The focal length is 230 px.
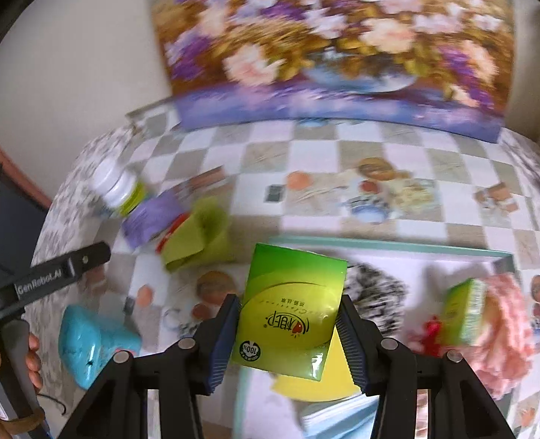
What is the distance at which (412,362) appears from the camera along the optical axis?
5.6 centimetres

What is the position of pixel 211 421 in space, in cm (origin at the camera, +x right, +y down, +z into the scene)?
(-6.8, 21.1, 16.9)

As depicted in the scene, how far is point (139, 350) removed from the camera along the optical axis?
0.715ft

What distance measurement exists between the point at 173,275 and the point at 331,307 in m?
0.221

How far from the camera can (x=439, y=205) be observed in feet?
0.752

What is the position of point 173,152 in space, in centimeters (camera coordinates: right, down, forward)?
(-17.1, -12.1, 37.5)

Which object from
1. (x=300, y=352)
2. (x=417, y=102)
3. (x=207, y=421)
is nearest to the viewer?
(x=300, y=352)

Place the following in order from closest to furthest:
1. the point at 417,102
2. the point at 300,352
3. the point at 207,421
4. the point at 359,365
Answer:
the point at 359,365, the point at 300,352, the point at 207,421, the point at 417,102

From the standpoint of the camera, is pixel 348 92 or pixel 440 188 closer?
pixel 440 188

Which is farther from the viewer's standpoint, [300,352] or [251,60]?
[251,60]

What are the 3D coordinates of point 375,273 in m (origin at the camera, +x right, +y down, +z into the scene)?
(0.082, 0.041, 0.162)

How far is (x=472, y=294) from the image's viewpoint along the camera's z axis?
5.31 inches

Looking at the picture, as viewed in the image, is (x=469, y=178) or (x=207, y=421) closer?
(x=207, y=421)

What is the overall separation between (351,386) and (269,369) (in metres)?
0.103

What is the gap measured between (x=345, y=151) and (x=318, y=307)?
0.251 metres

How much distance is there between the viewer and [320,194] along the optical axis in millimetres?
270

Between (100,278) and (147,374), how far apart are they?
321 mm

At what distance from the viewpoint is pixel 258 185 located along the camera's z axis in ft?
0.967

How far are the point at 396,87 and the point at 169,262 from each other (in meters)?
0.375

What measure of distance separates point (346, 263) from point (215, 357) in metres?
0.072

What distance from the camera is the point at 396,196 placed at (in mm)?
247

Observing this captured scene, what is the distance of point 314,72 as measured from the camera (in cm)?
28.3

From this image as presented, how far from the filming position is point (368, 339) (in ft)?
0.247
